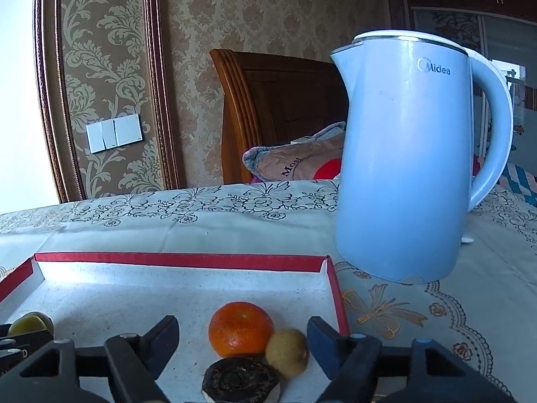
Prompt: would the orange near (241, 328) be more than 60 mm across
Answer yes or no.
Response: No.

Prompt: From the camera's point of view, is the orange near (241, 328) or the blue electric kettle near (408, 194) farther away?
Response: The blue electric kettle.

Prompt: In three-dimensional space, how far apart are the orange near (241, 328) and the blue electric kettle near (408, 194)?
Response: 182 mm.

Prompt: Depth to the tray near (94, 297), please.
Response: 267 mm.

